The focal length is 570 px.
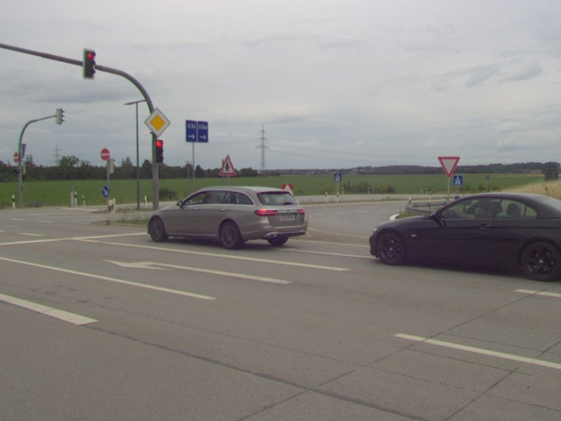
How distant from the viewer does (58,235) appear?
62.7 feet

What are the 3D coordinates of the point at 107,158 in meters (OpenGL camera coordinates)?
(-10.89, 3.19, -35.94)

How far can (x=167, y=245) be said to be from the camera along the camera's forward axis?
1504 cm

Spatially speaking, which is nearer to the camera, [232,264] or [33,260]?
[232,264]

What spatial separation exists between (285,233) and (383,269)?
3700 mm

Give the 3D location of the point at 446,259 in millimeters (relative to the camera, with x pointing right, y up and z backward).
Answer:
(2886, -824, -9883)

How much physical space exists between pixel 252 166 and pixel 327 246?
38.7ft

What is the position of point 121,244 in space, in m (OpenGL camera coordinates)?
(-4.31, -0.87, -15.58)

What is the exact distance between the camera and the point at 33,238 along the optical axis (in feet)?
57.5

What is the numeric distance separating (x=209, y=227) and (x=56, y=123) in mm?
28775

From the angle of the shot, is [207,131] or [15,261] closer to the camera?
[15,261]

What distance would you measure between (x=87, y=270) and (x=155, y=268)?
119 cm

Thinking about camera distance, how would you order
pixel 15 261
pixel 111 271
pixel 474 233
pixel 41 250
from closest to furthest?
pixel 474 233 < pixel 111 271 < pixel 15 261 < pixel 41 250

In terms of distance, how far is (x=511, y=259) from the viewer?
30.0ft

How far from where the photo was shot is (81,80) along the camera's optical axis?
65.7ft

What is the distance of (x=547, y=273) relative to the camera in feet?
29.1

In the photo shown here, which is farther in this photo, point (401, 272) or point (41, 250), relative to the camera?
point (41, 250)

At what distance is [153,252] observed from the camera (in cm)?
1323

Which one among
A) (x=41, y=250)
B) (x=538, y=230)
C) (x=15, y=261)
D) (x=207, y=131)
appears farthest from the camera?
(x=207, y=131)

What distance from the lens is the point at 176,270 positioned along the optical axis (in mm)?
10356

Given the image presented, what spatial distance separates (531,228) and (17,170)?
132 ft

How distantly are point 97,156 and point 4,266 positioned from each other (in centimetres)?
2578

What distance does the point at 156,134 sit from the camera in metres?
22.6
